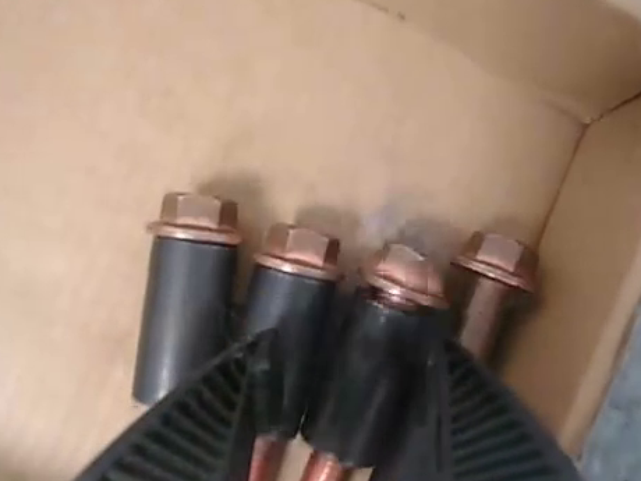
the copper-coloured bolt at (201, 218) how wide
1.1 cm

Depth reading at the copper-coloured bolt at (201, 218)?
13.7 cm

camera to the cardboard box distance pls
15.5 cm

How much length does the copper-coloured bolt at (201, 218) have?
1.7 cm

